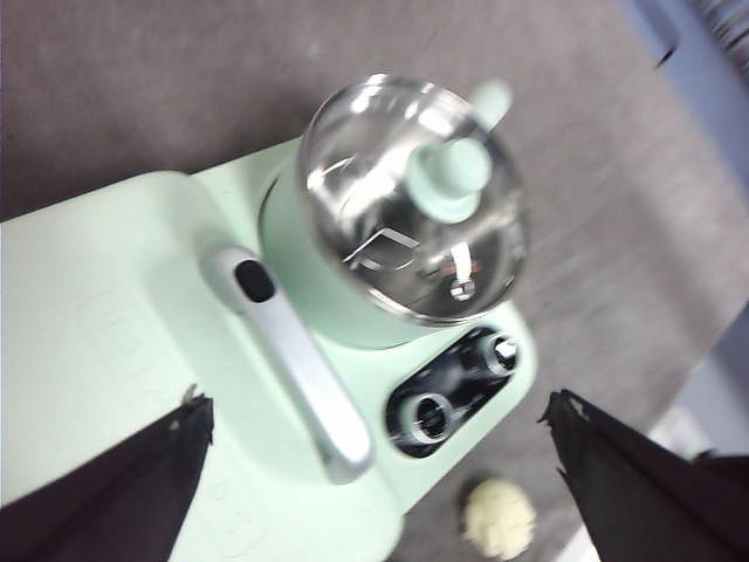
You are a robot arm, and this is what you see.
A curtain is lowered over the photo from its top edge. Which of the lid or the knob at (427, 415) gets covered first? The lid
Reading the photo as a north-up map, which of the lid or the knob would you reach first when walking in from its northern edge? The lid
